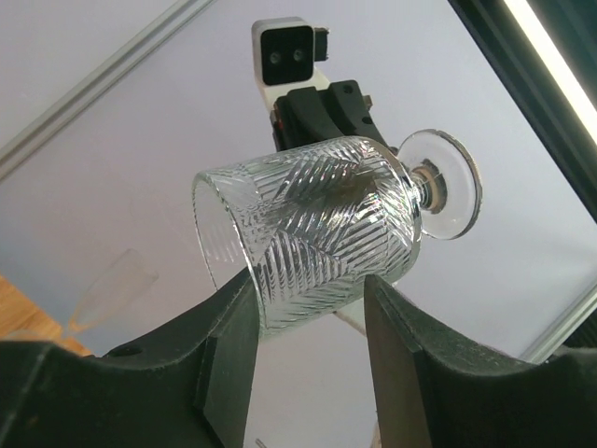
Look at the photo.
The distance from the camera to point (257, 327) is 5.4 inches.
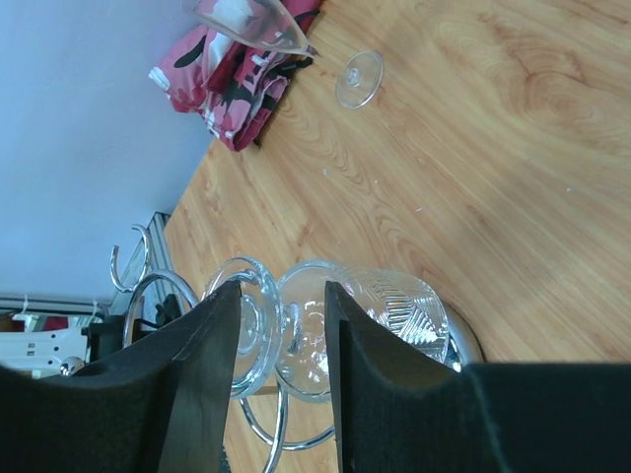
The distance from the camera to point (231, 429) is 21.8 inches.
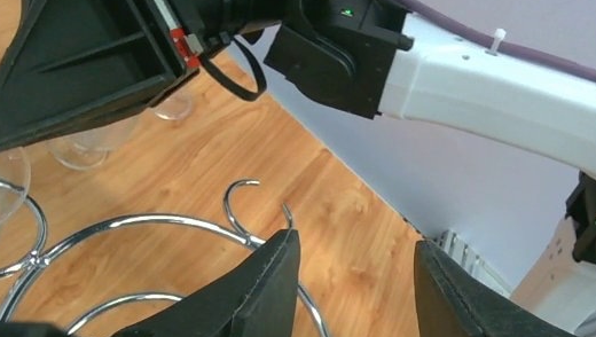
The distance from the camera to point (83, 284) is 18.0 inches.
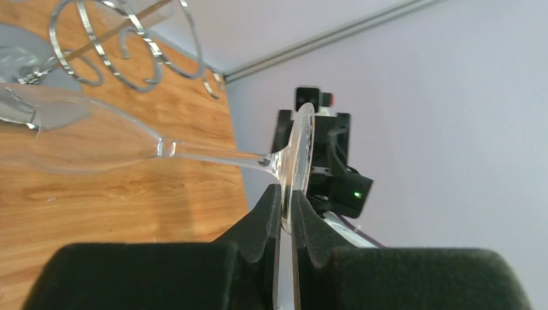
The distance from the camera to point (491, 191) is 27.1 inches.
